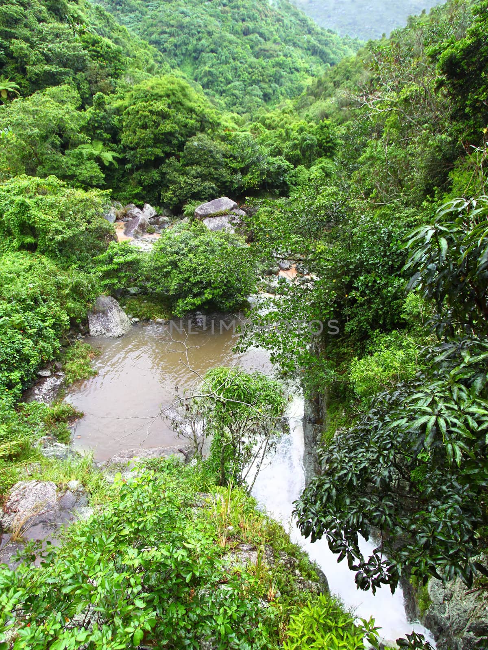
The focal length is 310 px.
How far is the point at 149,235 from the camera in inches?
599

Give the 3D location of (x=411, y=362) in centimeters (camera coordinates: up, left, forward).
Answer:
(-44, -196, 367)

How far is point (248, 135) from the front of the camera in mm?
18094

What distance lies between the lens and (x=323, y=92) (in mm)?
27844

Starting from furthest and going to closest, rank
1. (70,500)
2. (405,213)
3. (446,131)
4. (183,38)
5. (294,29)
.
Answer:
(294,29) → (183,38) → (446,131) → (405,213) → (70,500)

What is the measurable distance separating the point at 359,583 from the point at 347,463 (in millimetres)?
727

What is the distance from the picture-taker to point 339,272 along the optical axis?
18.9 feet

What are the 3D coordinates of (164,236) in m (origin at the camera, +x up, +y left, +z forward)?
(3.16, 2.83, 11.14)

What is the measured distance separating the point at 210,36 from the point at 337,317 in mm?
44799

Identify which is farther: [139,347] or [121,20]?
[121,20]

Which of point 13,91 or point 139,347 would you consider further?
point 13,91

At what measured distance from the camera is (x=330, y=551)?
429 centimetres

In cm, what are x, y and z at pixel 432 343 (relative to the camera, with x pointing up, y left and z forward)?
(-22, -225, 374)

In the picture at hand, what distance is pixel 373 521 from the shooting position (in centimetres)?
215

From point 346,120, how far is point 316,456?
915 inches

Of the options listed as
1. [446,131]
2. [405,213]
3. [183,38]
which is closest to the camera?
[405,213]

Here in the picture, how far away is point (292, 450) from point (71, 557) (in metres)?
4.64

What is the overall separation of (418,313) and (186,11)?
50546 millimetres

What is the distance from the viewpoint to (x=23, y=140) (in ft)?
38.9

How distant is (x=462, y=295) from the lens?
2049 mm

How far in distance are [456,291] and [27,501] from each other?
17.0 feet

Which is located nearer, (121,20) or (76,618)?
(76,618)

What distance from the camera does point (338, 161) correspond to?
15.7 metres
